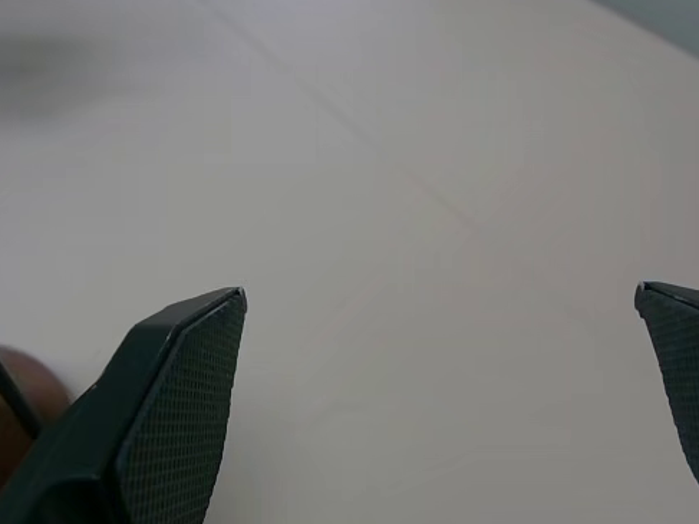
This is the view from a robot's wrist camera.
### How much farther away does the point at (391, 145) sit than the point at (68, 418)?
36.6 centimetres

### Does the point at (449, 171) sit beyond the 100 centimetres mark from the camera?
nope

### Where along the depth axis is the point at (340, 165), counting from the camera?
41.0 centimetres

